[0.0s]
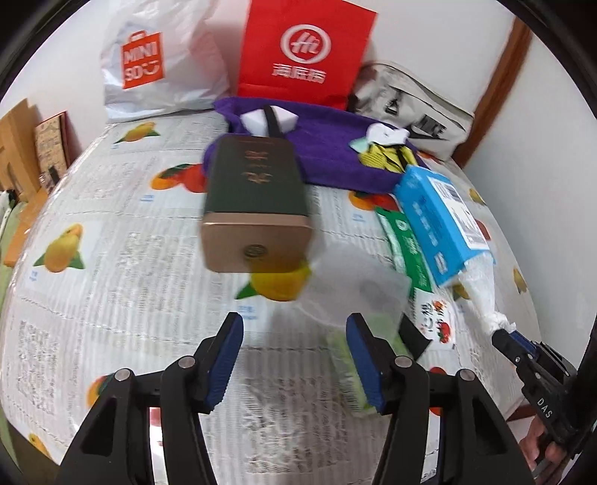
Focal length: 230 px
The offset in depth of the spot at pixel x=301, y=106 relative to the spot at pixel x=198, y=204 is 0.135 metres.
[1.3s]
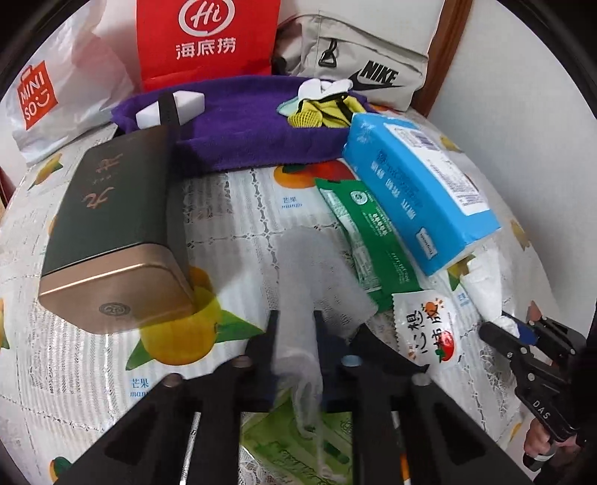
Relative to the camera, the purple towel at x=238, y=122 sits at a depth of 0.237 metres.
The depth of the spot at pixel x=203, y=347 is 0.116 metres.
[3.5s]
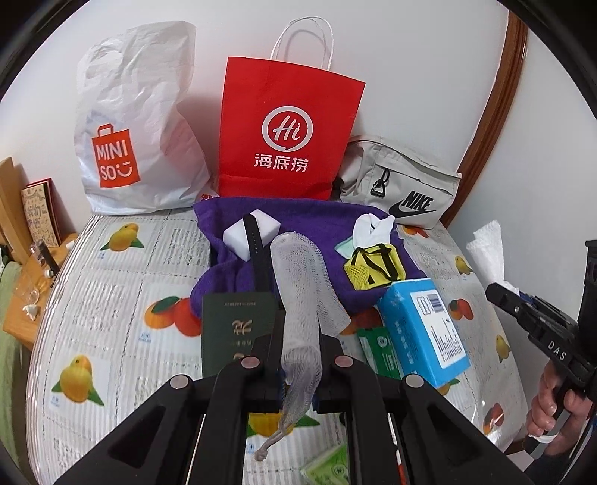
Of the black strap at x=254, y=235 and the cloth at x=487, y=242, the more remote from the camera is the black strap.
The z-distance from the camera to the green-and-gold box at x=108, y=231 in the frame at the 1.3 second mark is 0.074 metres.
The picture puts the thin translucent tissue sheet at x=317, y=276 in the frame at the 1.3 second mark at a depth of 0.142 metres.
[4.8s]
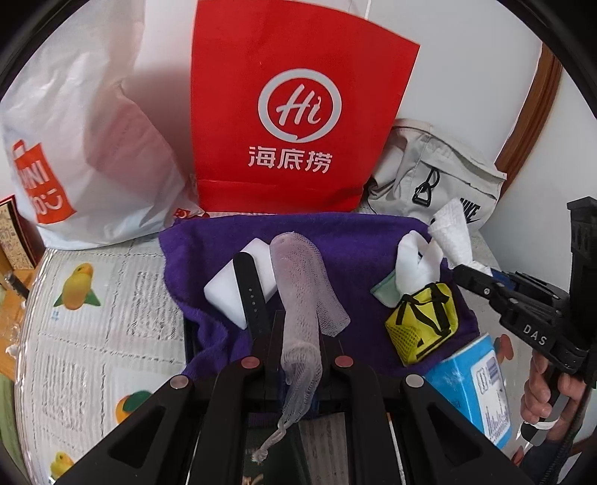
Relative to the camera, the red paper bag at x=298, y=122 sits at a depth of 0.210 metres.
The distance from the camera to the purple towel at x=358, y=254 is 0.297 metres.
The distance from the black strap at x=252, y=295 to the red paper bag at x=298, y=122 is 0.180 metres.
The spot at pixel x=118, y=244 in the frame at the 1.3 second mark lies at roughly 0.072 metres from the camera.
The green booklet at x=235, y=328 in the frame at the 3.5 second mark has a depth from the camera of 0.201 metres.
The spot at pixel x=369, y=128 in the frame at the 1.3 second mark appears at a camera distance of 0.172 metres.
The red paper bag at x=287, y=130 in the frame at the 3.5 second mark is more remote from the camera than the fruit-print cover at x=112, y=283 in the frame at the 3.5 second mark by 0.092 metres.
